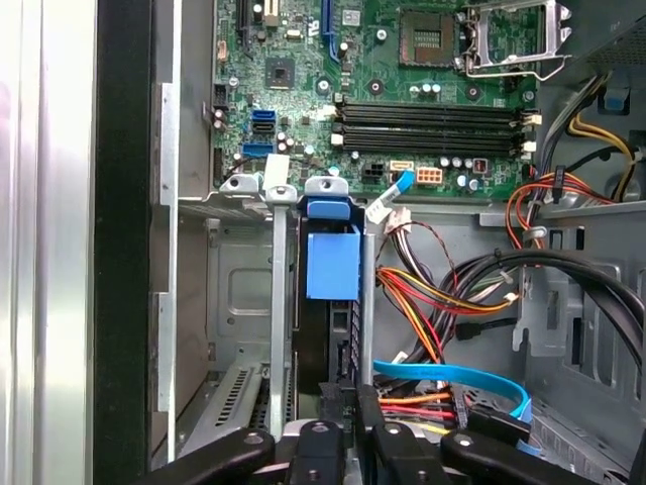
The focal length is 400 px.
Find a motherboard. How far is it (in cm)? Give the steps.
Pixel: (353, 88)
Opposite edges: (213, 90), (533, 101)
Size in pixels = √((533 - 213)² + (101 - 90)²) = 320 px
Physical size ≈ 23.9 cm
Depth = focal length × physical size / size in pixels = 400 × 23.9 / 320 = 29.9 cm
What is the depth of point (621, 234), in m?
0.219
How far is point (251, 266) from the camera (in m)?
0.309
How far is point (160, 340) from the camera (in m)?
0.146
